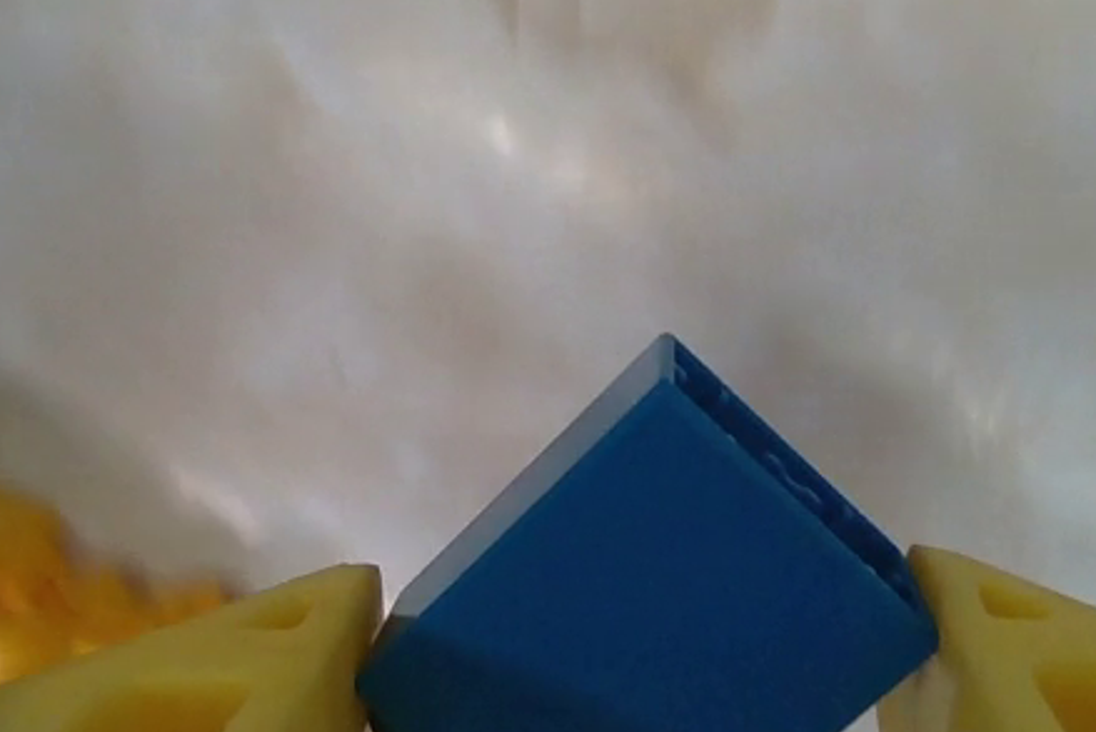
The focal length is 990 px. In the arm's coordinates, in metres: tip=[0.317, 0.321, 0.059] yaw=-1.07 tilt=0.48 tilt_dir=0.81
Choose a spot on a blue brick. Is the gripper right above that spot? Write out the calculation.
Blue brick: pixel (657, 573)
Going straight down, the gripper lands at: (626, 616)
Error right in the picture ~ 0.005 m
Error up in the picture ~ 0.009 m
Picture right, in the arm's axes = (cos(yaw), sin(yaw)) = (cos(-1.07), sin(-1.07)) = (0.480, -0.877)
Picture up, in the arm's axes = (-sin(yaw), cos(yaw)) = (0.877, 0.480)
Move = error right * picture right + error up * picture up = 0.005 * (0.480, -0.877) + 0.009 * (0.877, 0.480) = (0.010, 0.000) m
Goal = tip + move = (0.317, 0.321) + (0.010, 0.000) = (0.327, 0.321) m
Length of the move = sqrt(0.010**2 + 0.000**2) = 0.010 m
Lined up (within 0.02 m)? 0.010 < 0.02, so yes
